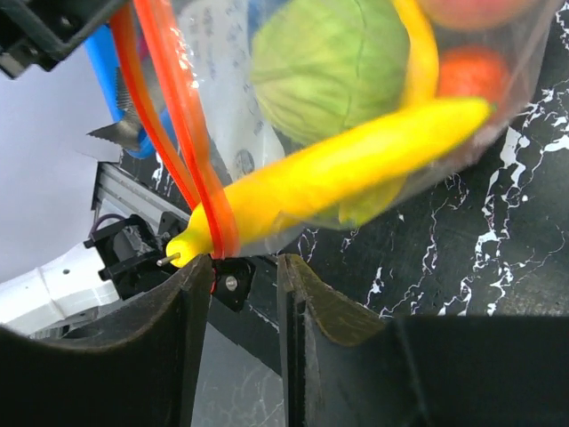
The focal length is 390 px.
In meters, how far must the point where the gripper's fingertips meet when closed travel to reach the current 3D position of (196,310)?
0.03

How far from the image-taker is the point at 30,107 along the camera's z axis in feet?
1.91

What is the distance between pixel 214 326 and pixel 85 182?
1.275ft

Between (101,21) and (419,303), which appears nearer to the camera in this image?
(101,21)

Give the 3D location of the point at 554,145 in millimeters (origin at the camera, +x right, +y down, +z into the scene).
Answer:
(198, -50, 292)

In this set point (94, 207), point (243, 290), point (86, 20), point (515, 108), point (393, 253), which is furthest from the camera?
point (94, 207)

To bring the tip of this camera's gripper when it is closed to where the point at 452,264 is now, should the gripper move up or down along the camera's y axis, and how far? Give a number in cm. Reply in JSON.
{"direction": "down", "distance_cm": 2.5}

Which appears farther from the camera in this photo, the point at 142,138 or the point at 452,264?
the point at 142,138

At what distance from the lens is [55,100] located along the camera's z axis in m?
0.61

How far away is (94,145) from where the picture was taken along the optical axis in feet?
2.24

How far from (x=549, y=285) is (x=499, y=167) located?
96 millimetres

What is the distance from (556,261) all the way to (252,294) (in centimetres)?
31.4

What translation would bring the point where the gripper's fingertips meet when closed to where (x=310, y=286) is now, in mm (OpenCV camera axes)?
(23, 1, -42)

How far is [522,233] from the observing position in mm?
305

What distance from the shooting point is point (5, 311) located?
0.36 metres

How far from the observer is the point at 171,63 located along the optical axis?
124 millimetres

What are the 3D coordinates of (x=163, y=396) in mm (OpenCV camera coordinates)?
(-26, 39, 81)

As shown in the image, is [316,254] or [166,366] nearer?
[166,366]

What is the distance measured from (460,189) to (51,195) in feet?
2.13

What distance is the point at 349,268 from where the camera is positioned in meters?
0.40

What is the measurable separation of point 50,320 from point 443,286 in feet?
1.28

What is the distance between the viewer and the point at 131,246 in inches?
16.64

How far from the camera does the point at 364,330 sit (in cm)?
7.4

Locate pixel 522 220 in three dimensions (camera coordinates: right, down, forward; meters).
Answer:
(0.183, 0.005, 0.305)

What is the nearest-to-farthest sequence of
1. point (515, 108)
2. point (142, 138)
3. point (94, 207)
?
point (515, 108) → point (142, 138) → point (94, 207)

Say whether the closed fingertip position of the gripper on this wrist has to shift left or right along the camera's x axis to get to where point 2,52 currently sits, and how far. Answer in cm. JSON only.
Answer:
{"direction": "left", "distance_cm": 10.0}

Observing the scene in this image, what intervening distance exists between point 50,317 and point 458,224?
408 mm
